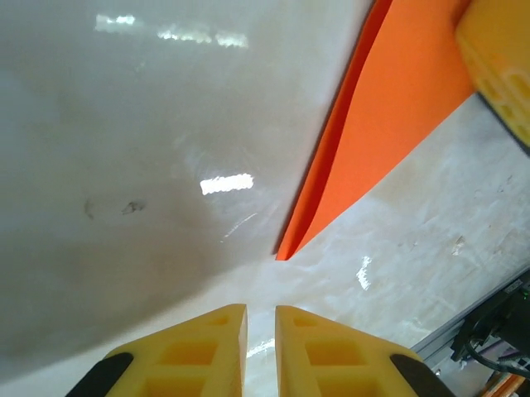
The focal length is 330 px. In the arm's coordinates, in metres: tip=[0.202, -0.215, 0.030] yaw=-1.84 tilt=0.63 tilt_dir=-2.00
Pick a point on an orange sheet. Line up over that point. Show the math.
Orange sheet: at (389, 124)
Going straight down, the gripper lands at: (230, 282)
Gap right in the picture ≈ 0.065 m
Gap up in the picture ≈ 0.042 m
Picture right, in the arm's axes = (cos(yaw), sin(yaw)) = (cos(-1.84), sin(-1.84)) = (-0.266, -0.964)
Picture up, in the arm's axes = (-sin(yaw), cos(yaw)) = (0.964, -0.266)
Move = gap right × picture right + gap up × picture up = 0.065 × (-0.266, -0.964) + 0.042 × (0.964, -0.266) = (0.023, -0.074) m
New position = tip + move = (0.202, -0.215) + (0.023, -0.074) = (0.225, -0.289) m
Distance to move = √(0.023² + (-0.074)²) = 0.077 m
Already lined up (within 0.02 m)? 0.077 ≥ 0.02, so no
